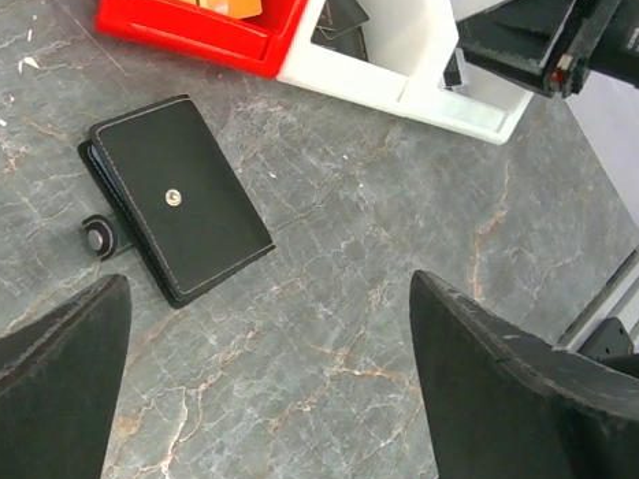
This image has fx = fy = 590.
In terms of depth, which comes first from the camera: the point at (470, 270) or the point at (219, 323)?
point at (219, 323)
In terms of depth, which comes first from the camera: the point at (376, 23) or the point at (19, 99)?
point at (19, 99)
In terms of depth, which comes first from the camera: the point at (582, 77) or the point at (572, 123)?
point at (582, 77)
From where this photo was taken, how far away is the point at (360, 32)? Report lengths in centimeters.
47.7
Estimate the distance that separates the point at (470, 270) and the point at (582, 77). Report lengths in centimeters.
16.5
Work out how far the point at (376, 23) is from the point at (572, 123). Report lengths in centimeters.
33.2
